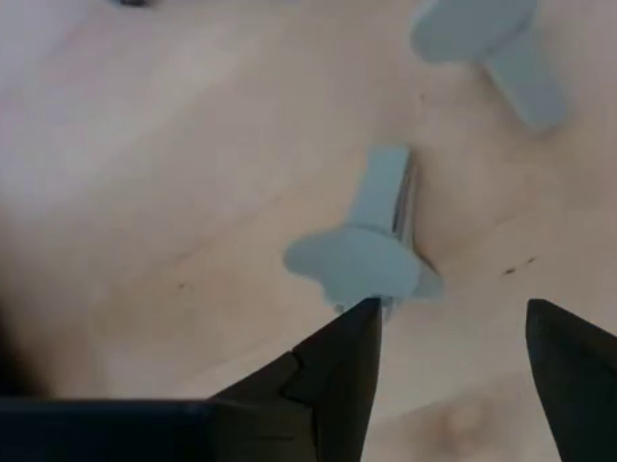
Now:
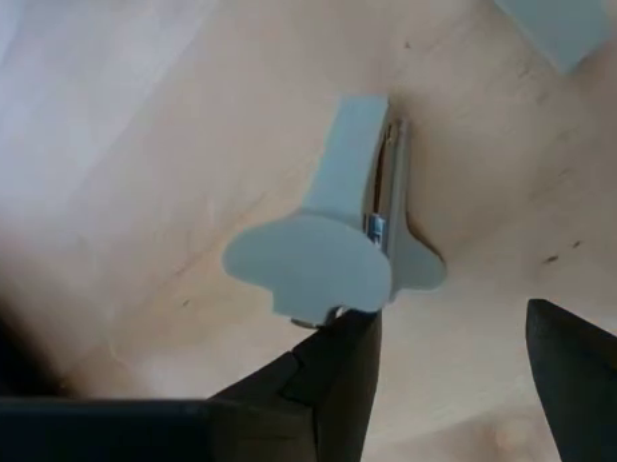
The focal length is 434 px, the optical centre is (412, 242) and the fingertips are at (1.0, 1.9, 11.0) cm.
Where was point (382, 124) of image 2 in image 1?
[404, 168]
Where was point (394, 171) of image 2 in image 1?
[406, 202]
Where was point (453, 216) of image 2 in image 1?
[443, 235]
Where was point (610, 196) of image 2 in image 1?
[557, 227]
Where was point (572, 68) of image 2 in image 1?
[541, 133]
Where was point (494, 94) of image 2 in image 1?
[481, 146]
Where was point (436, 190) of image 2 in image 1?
[432, 215]
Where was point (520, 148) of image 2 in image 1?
[495, 187]
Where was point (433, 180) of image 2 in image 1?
[430, 207]
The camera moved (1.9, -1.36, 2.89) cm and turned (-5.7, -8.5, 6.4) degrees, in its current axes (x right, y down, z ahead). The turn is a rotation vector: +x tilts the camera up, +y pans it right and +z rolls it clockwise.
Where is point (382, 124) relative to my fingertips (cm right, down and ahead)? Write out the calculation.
In image 1: (404, 168)
Lens distortion: small
Without the rotation = (404, 168) rotated by (5.7, 8.5, -6.4) degrees = (458, 120)
Parallax in x = 458 - 382 = 76 px
Pixels from centre = 458 - 412 = 46 px
Depth = (focal length · move right - pixels from centre · move ahead) / parallax = (434 · 1.9 - 46 · 2.89) / 76 = (824.6 - 132.94) / 76 = 691.66 / 76 = 9.1 cm
Right of the camera = (x - centre x) · depth / focal length = (382 - 412) · 9.1 / 434 = -0.6 cm
Down from the camera = (y - centre y) · depth / focal length = (124 - 242) · 9.1 / 434 = -2.5 cm
From the fingertips = (right, down, depth) - fingertips = (-0.6, -2.5, 9.1) - (1.0, 1.9, 11.0) = (-1.6, -4.4, -1.9) cm
Between the fingers? no
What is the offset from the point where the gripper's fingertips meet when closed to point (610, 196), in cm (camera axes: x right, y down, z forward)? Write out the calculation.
In image 1: (557, 227)
Lens distortion: small
Without the rotation = (557, 227) rotated by (5.7, 8.5, -6.4) degrees = (629, 160)
Parallax in y = 160 - 196 = -36 px
Pixels from centre = 160 - 242 = -82 px
Depth = (focal length · move down - pixels from centre · move ahead) / parallax = (434 · (-1.36) - (-82) · 2.89) / (-36) = (-590.24 - (-236.98)) / (-36) = -353.26 / (-36) = 9.8 cm
Right of the camera = (x - centre x) · depth / focal length = (610 - 412) · 9.8 / 434 = 4.5 cm
Down from the camera = (y - centre y) · depth / focal length = (196 - 242) · 9.8 / 434 = -1.0 cm
From the fingertips = (right, down, depth) - fingertips = (4.5, -1.0, 9.8) - (1.0, 1.9, 11.0) = (3.5, -2.9, -1.2) cm
Between the fingers? no
